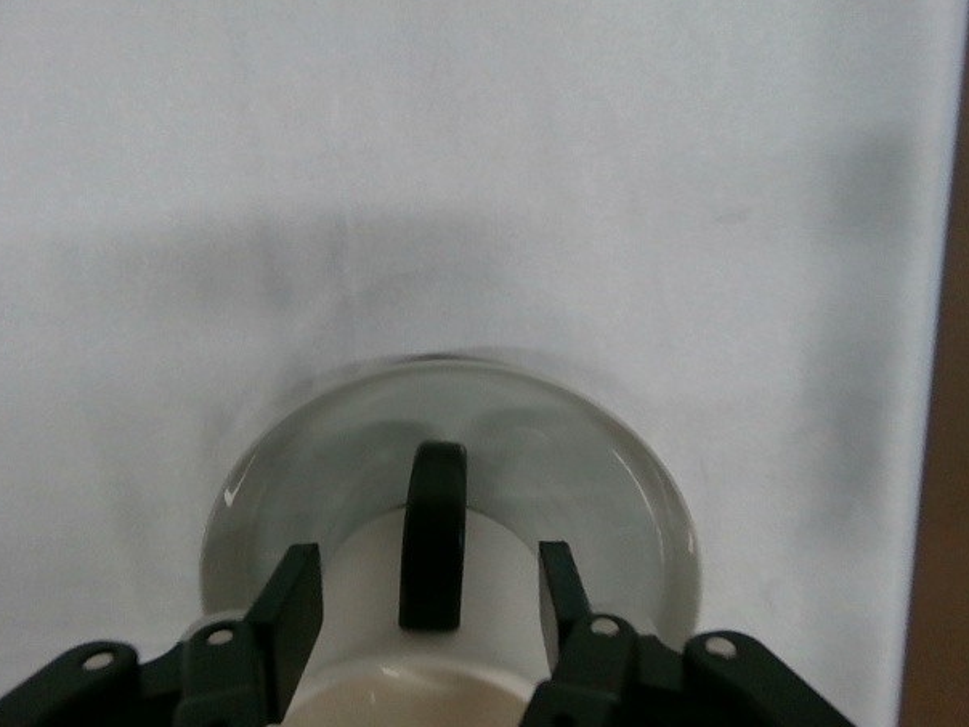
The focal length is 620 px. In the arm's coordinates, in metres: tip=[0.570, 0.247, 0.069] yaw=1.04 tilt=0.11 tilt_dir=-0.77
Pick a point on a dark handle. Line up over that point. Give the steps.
Dark handle: at (430, 532)
Spot straight below the gripper: (428, 570)
Error right in the picture ≈ 0.001 m
Error up in the picture ≈ 0.011 m
Picture right, in the arm's axes = (cos(yaw), sin(yaw)) = (cos(1.04), sin(1.04)) = (0.506, 0.862)
Picture up, in the arm's axes = (-sin(yaw), cos(yaw)) = (-0.862, 0.506)
Move = error right × picture right + error up × picture up = 0.001 × (0.506, 0.862) + 0.011 × (-0.862, 0.506) = (-0.009, 0.006) m
New position = tip + move = (0.570, 0.247) + (-0.009, 0.006) = (0.561, 0.253) m
Distance to move = √((-0.009)² + 0.006²) = 0.011 m
Lined up to begin with (within 0.02 m)? 0.011 < 0.02, so yes
